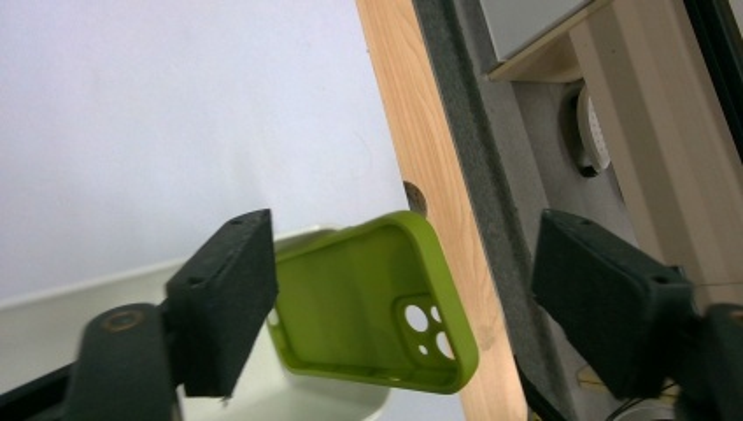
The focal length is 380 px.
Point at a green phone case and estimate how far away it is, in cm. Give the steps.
Pixel: (365, 276)
Edge pixels: (340, 231), (387, 385)
Span in pixels = sqrt((387 - 340)^2 + (385 - 231)^2) = 161 px
True span ≈ 7.5 cm
Distance = focal length * true span / span in pixels = 380 * 7.5 / 161 = 17.7 cm
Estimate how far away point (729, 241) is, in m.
0.957
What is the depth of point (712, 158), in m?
0.967
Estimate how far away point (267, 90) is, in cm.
29.4
